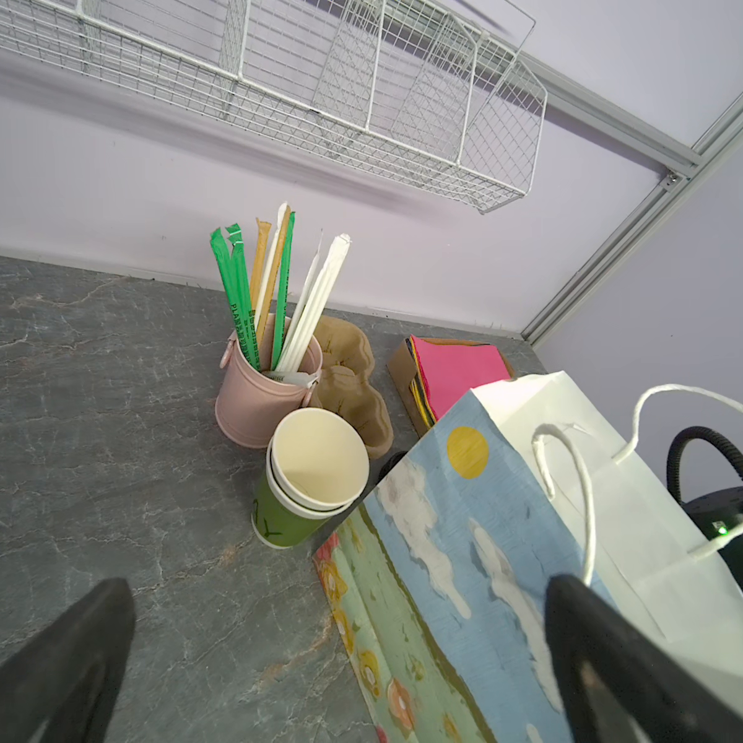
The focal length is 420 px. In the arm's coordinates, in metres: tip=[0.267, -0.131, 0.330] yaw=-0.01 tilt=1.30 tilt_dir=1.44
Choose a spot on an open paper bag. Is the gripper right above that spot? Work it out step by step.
Open paper bag: pixel (469, 547)
Where the gripper would land: below the picture
Error right in the picture ≈ 0.142 m
Error up in the picture ≈ 0.082 m
Picture right, in the arm's axes = (cos(yaw), sin(yaw)) = (cos(-0.01), sin(-0.01)) = (1.000, -0.010)
Picture up, in the arm's axes = (-sin(yaw), cos(yaw)) = (0.010, 1.000)
Move = error right × picture right + error up × picture up = 0.142 × (1.000, -0.010) + 0.082 × (0.010, 1.000) = (0.143, 0.081) m
Target = tip + move = (0.267, -0.131) + (0.143, 0.081) = (0.410, -0.050) m
Distance to move = √(0.143² + 0.081²) = 0.164 m
Lined up (within 0.02 m)? 0.164 ≥ 0.02, so no
